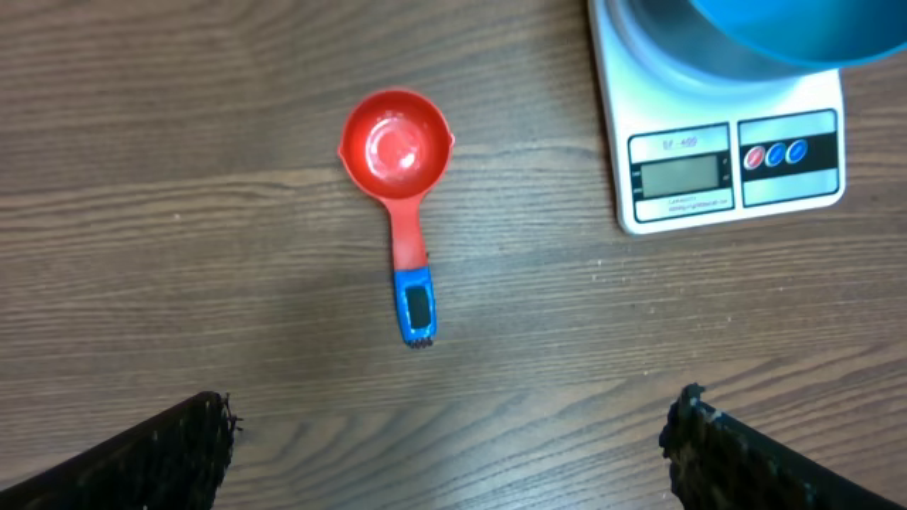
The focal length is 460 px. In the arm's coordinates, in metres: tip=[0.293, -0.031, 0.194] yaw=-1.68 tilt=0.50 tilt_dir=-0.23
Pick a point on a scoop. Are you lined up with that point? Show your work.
Scoop: pixel (398, 157)
Where the gripper would land: (432, 321)
Gap right in the image ≈ -0.022 m
Gap up in the image ≈ 0.103 m
Image right, in the arm's axes = (cos(yaw), sin(yaw)) = (cos(-1.68), sin(-1.68)) = (-0.109, -0.994)
Image up, in the arm's axes = (-sin(yaw), cos(yaw)) = (0.994, -0.109)
Move = gap right × image right + gap up × image up = -0.022 × (-0.109, -0.994) + 0.103 × (0.994, -0.109) = (0.105, 0.011) m
Target = tip + move = (0.293, -0.031) + (0.105, 0.011) = (0.398, -0.020) m
Distance to move = √(0.105² + 0.011²) = 0.106 m
Lined up (within 0.02 m)? 0.106 ≥ 0.02, so no
